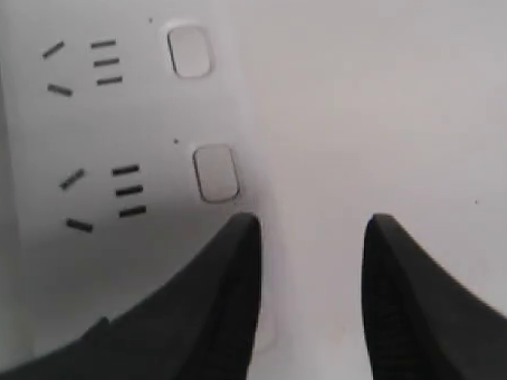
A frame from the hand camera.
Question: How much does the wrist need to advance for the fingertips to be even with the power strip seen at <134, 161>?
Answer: 54 millimetres.

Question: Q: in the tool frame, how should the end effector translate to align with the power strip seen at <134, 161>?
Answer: 53 millimetres to the left, 4 millimetres up.

